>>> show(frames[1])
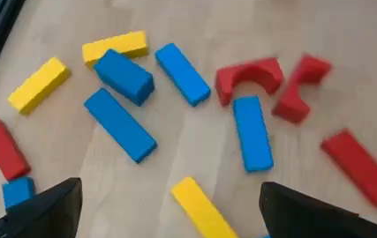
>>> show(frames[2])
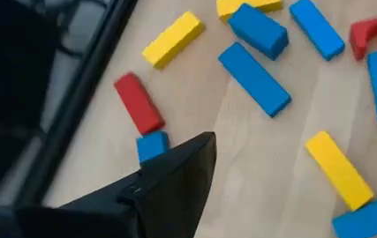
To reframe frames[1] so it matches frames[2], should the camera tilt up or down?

down

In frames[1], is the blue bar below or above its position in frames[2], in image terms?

below

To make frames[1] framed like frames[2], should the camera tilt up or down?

down

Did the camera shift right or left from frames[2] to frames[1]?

right

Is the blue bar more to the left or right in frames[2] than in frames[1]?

right

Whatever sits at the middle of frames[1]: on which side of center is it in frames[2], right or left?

right

